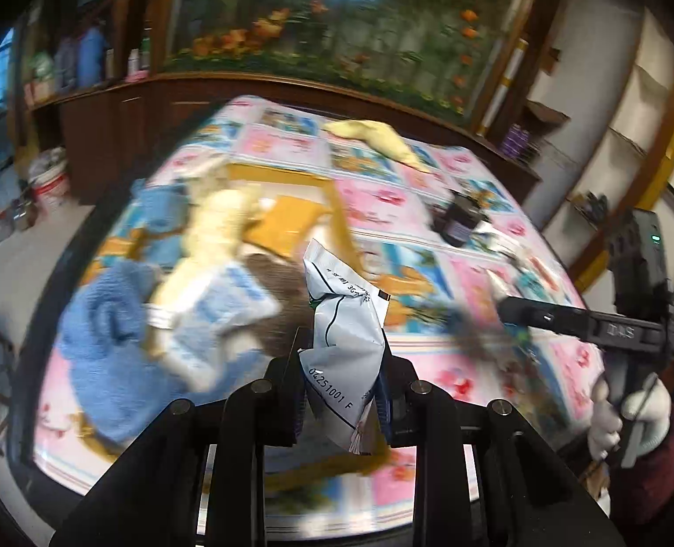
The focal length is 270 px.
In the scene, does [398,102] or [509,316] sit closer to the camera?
[509,316]

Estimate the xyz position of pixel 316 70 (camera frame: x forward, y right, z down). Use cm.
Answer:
(106.0, -10.3, -99.8)

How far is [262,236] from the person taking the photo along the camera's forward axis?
25.0 centimetres

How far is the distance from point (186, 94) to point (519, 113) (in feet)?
6.093

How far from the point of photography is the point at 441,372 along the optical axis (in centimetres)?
21.8

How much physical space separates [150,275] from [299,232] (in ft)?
0.458

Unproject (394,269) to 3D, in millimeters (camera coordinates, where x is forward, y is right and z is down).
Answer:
(292, 63, -5)

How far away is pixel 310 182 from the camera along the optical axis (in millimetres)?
301

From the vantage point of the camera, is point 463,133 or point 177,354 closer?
point 177,354

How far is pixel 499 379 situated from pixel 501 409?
0.211m

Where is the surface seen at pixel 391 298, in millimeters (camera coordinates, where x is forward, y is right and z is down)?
(262, 54, 24)

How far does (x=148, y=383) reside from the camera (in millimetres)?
106

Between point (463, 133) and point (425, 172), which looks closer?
point (425, 172)

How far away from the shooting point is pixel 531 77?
0.971 meters

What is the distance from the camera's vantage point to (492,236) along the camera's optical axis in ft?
1.352

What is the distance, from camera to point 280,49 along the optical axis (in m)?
0.951

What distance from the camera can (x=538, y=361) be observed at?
0.840ft

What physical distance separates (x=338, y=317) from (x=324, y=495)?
0.129 metres

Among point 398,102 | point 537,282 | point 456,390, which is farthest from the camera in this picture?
point 398,102

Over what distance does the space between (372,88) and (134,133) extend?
1278mm

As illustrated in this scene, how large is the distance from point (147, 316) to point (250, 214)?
0.133 meters

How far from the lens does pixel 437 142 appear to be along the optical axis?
4.360 feet

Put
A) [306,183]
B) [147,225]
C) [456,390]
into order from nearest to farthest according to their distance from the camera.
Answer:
[147,225] < [456,390] < [306,183]
